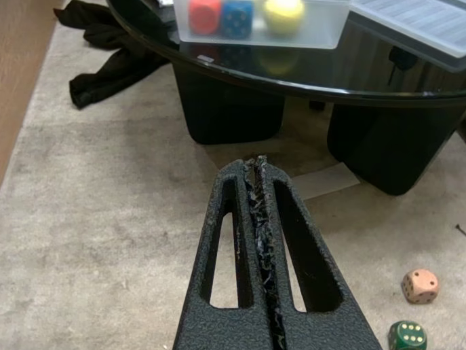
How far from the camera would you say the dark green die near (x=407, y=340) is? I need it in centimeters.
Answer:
71.6 cm
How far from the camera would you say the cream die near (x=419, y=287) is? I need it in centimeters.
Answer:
79.7 cm
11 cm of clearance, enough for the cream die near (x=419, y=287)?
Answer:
yep
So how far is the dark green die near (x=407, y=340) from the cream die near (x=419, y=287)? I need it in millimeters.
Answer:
121 mm
